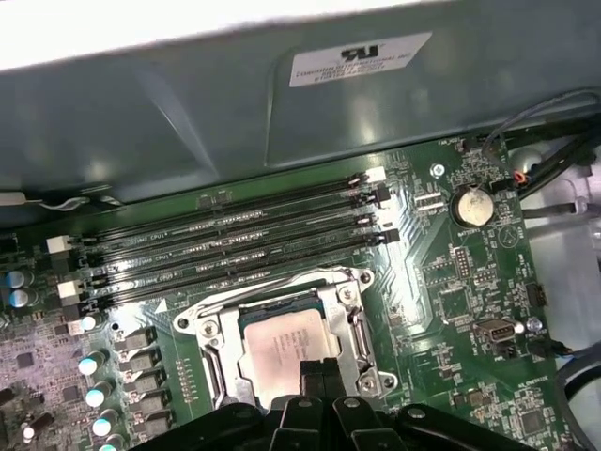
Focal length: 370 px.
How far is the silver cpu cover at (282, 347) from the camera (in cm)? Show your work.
Physical size ~ 8.2 cm
Endpoints: (204, 366), (367, 328)
Size in the image = sqrt((367 - 204)**2 + (366 - 328)**2) = 167 px
Distance = focal length * physical size / size in the image = 370 * 8.2 / 167 = 18.2 cm
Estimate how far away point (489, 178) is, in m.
0.204
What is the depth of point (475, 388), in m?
0.199
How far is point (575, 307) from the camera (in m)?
0.223
